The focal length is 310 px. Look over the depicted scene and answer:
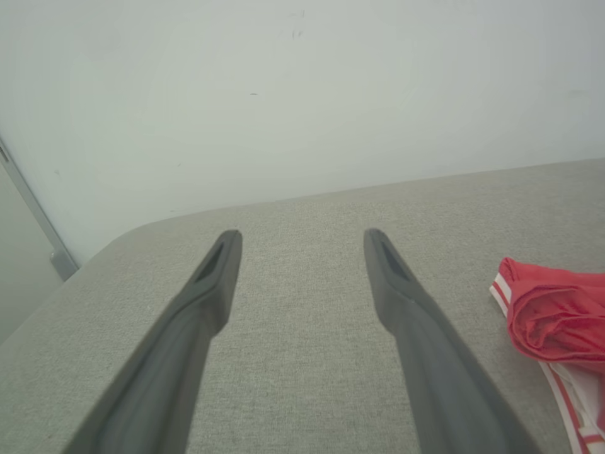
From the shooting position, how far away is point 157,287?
35.8 cm

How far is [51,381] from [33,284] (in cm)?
67.4

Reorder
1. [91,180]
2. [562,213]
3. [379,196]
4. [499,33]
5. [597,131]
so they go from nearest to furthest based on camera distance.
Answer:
[562,213] < [379,196] < [499,33] < [597,131] < [91,180]

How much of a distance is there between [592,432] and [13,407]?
42.5 cm

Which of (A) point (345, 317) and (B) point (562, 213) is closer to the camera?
(A) point (345, 317)

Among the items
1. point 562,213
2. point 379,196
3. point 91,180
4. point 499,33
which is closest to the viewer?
point 562,213

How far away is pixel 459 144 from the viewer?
64.0cm

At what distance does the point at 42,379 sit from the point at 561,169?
2.232ft

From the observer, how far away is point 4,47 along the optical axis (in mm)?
612

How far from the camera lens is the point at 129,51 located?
60.3 centimetres

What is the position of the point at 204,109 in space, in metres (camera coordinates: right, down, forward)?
(-0.206, -0.250, 0.648)

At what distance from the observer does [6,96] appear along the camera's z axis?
66.5 centimetres

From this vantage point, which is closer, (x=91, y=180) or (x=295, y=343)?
(x=295, y=343)

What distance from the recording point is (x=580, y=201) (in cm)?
33.5

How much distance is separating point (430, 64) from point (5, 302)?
41.75 inches

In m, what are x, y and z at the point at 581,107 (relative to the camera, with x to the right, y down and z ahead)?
(0.582, -0.248, 0.582)

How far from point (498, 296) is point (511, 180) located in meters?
0.267

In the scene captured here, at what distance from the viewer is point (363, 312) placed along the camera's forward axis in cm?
26.3

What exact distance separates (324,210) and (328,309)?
199 mm

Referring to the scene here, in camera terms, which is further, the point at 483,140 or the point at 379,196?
the point at 483,140

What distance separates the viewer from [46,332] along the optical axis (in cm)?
34.1

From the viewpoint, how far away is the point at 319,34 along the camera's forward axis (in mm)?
562

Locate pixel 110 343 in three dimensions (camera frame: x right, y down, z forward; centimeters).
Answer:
(-18.2, 11.0, 29.6)
